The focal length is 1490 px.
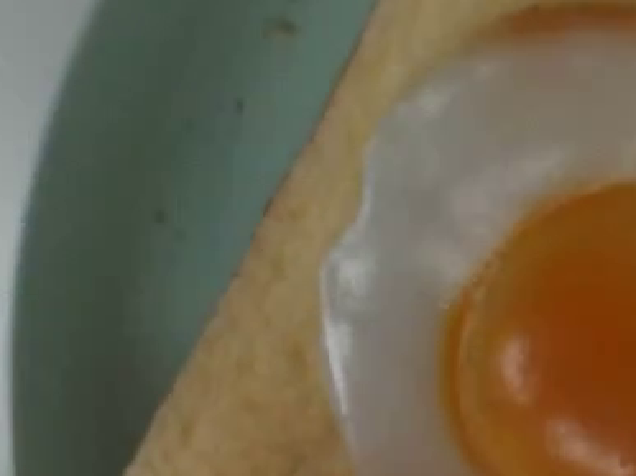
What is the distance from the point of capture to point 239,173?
200 mm

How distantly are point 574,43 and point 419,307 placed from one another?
3.3cm

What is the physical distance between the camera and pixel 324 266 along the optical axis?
174 millimetres

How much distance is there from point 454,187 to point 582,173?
0.014 metres

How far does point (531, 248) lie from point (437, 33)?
2.9cm

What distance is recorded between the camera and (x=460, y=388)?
0.522ft

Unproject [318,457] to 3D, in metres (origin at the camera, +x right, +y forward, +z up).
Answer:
(0.000, 0.181, -0.026)

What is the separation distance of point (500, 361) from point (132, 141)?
73 millimetres

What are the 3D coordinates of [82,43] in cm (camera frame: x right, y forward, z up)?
(-3.1, 19.6, 2.6)

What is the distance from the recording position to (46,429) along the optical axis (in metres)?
0.205

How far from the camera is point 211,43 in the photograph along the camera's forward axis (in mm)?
198

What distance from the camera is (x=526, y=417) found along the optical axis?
150 millimetres

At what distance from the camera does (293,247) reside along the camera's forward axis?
7.05 inches

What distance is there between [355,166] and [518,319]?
0.031 meters

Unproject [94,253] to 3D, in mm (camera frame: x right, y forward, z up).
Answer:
(-30, 206, -2)

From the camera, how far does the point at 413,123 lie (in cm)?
15.9

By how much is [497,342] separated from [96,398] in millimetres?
75

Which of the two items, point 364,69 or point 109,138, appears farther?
point 109,138

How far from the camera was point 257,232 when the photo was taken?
0.595 feet
